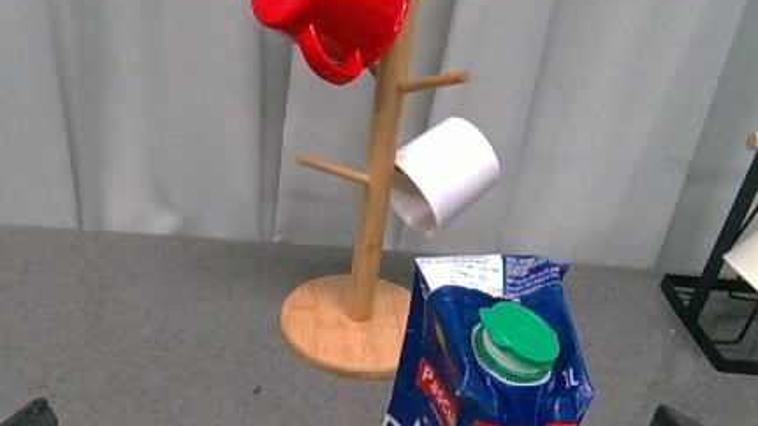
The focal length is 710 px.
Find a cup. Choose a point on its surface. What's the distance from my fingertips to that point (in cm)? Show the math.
Where the fingertips would meet: at (350, 425), depth ≈ 10.2 cm
Cup: at (444, 171), depth ≈ 50.7 cm
Forward = object depth − fingertip depth = 50.7 − 10.2 = 40.5 cm
Right of the fingertips ≈ 10.8 cm
Down from the fingertips ≈ -10.9 cm
Straight-line distance = √(forward² + right² + down²) = √(40.5² + 10.8² + (-10.9)²) = 43.3 cm
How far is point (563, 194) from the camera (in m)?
0.678
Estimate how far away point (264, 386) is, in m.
0.527
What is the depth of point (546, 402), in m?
0.266
